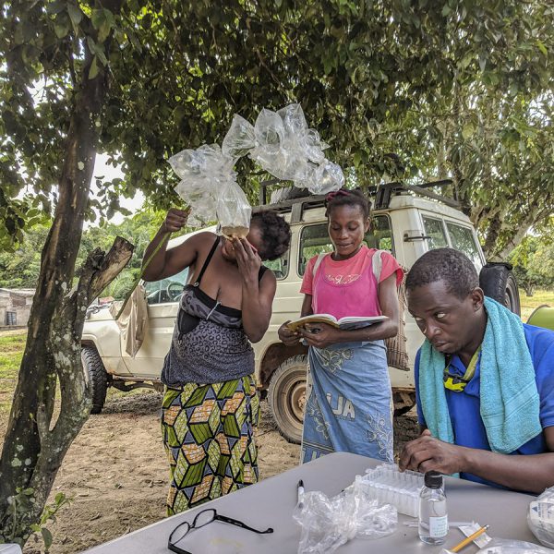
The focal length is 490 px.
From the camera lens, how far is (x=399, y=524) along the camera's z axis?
1.06 meters

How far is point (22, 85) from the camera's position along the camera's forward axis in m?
2.21

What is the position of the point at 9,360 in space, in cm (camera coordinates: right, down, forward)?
(-550, 172, 1003)

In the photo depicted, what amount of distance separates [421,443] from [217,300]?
1174mm

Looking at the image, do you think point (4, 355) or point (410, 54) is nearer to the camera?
point (410, 54)

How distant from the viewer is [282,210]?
15.3 feet

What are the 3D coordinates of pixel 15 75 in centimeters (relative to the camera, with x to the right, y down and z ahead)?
(-110, -85, 205)

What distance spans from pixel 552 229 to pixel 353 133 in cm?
917

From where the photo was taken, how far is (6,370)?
357 inches

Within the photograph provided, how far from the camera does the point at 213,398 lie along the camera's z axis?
212 cm

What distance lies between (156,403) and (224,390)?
16.0 feet

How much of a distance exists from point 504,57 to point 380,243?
1.81 metres

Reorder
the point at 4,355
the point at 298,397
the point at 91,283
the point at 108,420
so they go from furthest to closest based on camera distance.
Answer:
the point at 4,355 > the point at 108,420 > the point at 298,397 > the point at 91,283

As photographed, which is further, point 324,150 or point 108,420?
point 108,420

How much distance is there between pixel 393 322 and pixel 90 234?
59.0 ft

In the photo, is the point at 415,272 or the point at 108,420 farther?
the point at 108,420

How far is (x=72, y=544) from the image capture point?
286cm

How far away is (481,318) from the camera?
4.70 ft

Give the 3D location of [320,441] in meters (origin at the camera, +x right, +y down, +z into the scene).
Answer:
(0.21, 0.77, 2.28)

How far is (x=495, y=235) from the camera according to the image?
27.1 ft

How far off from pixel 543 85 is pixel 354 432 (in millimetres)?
2014

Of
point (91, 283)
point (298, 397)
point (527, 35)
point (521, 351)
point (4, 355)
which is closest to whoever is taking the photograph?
point (521, 351)

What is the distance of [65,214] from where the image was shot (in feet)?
6.67
